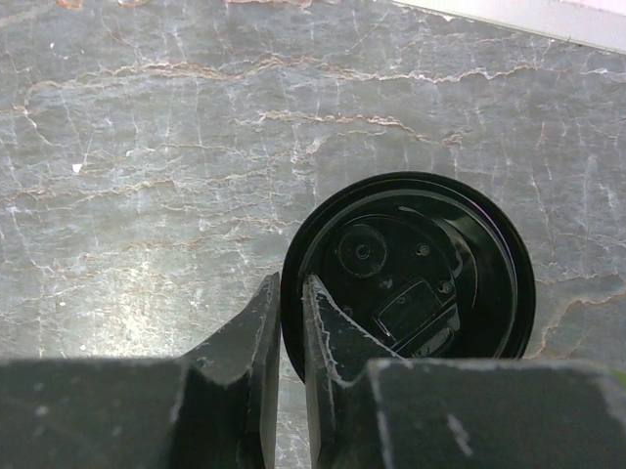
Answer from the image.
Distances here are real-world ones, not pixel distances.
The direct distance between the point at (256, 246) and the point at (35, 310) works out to 12 cm.
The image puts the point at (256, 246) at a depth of 23 cm.
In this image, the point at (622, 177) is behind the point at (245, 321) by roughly 14 cm.
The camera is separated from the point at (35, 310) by 22 cm.
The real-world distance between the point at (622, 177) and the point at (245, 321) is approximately 24 cm.
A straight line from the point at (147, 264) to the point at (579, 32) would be 27 cm long.
